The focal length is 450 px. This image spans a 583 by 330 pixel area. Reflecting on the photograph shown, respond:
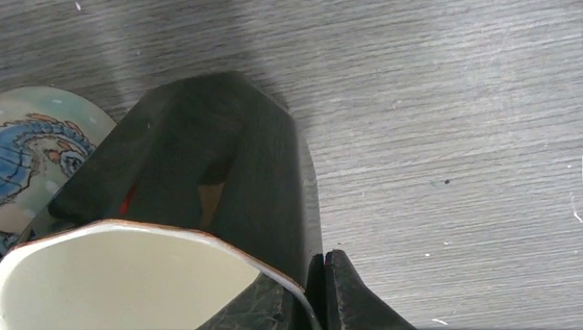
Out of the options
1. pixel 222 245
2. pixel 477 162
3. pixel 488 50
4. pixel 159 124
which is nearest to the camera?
pixel 222 245

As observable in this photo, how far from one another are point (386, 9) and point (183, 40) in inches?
3.35

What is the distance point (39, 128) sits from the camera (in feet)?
0.57

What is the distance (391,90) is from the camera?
7.81 inches

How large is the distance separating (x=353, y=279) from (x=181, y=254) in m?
0.06

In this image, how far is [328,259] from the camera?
126mm

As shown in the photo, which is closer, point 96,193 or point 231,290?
point 96,193

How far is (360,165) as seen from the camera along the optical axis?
0.21 meters

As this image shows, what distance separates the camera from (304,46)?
0.19 meters

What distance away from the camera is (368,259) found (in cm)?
24.0

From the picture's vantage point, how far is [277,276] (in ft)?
0.32

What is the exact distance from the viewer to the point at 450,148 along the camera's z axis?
208mm

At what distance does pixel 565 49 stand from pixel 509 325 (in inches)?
6.30

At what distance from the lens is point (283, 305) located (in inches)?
3.64

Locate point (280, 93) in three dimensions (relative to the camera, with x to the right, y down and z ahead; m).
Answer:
(-0.004, -0.031, 0.203)

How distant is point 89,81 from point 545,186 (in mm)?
219

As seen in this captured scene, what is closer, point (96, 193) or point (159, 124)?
point (96, 193)

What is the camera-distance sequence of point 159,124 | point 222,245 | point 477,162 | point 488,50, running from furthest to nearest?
point 477,162 > point 488,50 > point 159,124 > point 222,245

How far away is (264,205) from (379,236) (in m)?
0.14

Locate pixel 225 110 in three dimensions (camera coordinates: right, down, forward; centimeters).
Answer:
(-2.1, -1.7, 15.2)

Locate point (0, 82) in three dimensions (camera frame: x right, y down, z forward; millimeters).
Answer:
(-129, -36, 213)

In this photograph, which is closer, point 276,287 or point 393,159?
point 276,287
